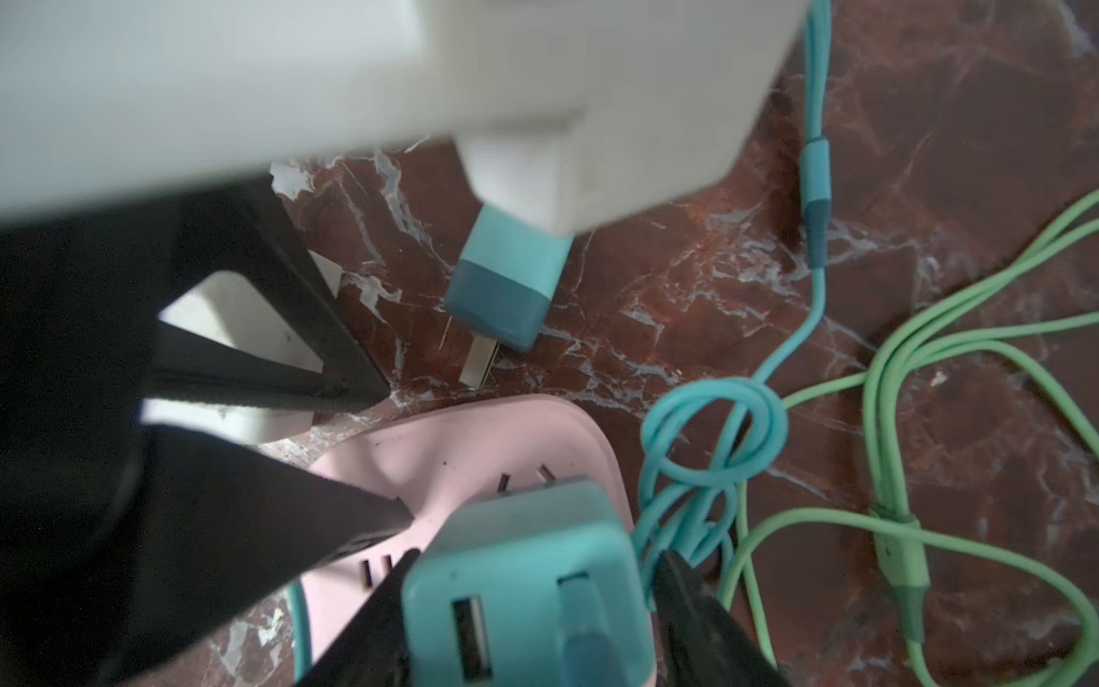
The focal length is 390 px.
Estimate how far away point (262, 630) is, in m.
0.137
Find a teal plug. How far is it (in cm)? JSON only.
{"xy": [521, 595], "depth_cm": 6.8}
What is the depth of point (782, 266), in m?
0.145
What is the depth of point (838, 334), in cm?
14.4
